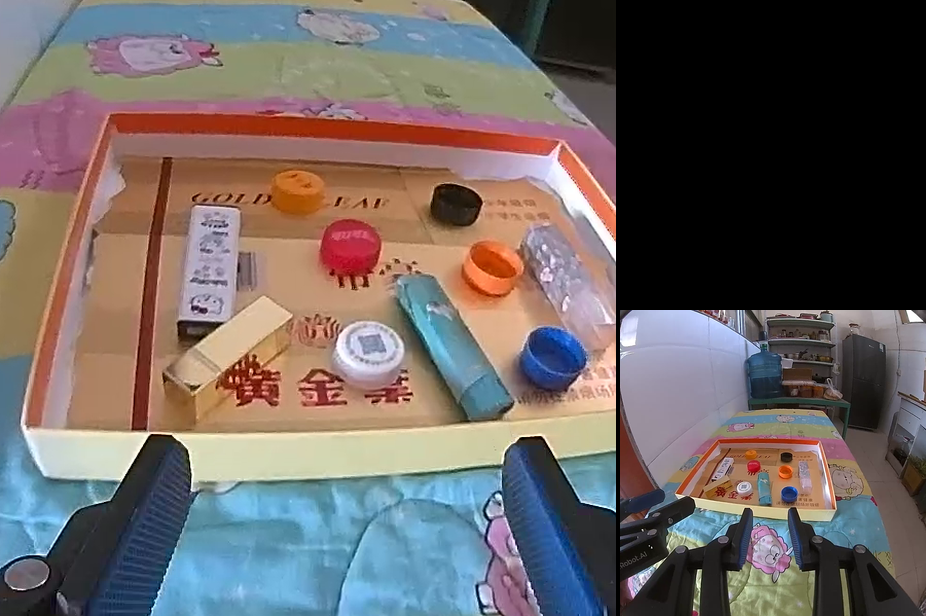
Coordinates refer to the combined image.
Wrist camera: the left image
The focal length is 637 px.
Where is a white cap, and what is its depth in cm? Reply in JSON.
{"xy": [368, 351], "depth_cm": 26.6}
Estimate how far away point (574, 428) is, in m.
0.234
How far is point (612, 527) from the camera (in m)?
0.087
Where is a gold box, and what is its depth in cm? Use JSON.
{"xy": [228, 362], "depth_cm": 24.4}
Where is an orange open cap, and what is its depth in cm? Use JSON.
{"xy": [494, 268], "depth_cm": 33.7}
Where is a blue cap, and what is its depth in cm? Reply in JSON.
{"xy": [553, 354], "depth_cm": 29.1}
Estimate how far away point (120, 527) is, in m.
0.087
